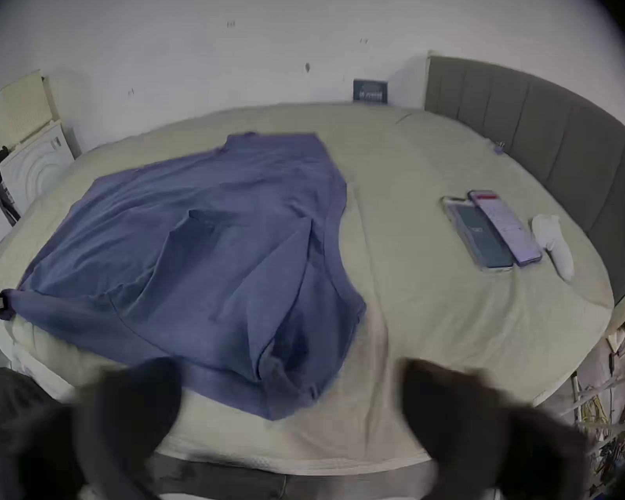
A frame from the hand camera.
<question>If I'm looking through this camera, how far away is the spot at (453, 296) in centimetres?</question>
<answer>20.7cm.</answer>
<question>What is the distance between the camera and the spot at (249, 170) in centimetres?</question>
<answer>35.8cm.</answer>
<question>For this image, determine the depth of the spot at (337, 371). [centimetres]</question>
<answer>16.3cm.</answer>
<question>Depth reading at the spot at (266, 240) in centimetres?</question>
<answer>27.4cm.</answer>
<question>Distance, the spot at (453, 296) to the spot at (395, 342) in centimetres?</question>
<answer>8.9cm.</answer>
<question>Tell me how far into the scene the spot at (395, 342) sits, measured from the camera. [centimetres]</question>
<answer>17.8cm.</answer>
